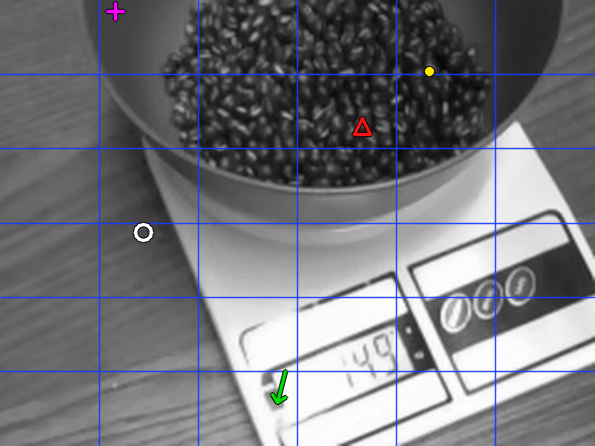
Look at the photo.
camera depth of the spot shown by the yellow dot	32.0 centimetres
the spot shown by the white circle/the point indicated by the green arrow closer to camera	The point indicated by the green arrow
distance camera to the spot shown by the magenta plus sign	30.3 centimetres
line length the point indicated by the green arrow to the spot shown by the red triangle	10.9 centimetres
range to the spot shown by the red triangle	30.7 centimetres
